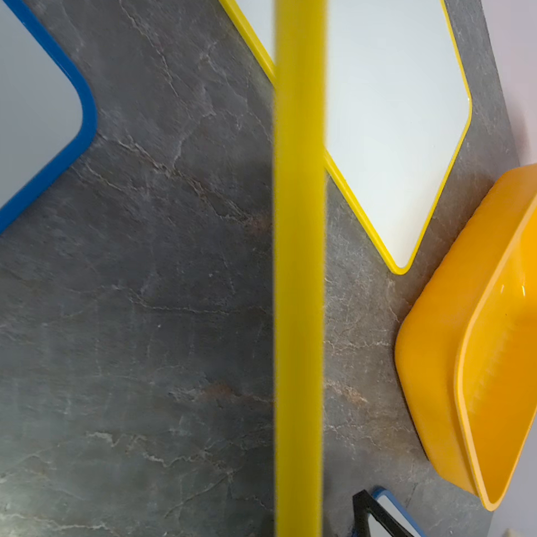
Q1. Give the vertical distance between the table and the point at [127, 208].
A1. 0 millimetres

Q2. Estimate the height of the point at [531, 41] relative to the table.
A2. 32 millimetres

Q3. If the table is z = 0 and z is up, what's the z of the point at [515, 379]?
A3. 39 millimetres

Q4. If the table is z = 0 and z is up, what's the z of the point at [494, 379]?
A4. 16 millimetres

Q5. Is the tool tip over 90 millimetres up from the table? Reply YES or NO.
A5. YES

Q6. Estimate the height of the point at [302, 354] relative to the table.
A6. 152 millimetres

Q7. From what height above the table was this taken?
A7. 186 millimetres

